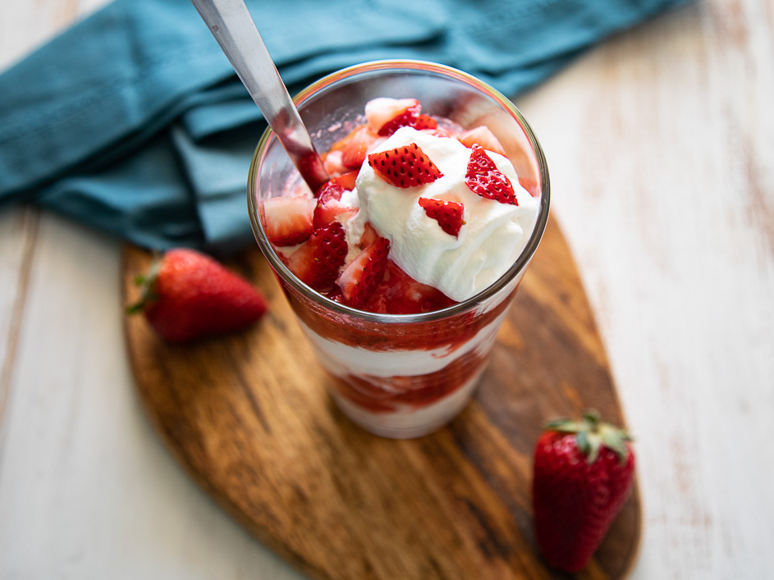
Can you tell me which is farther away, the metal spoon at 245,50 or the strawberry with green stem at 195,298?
The strawberry with green stem

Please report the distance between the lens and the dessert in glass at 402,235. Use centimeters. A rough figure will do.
Around 27 centimeters

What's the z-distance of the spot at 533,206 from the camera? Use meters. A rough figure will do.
Around 0.28 meters

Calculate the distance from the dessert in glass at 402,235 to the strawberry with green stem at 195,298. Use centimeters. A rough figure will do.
Around 12 centimeters

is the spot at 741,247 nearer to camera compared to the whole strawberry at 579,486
Nope

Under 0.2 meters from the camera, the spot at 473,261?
Nope

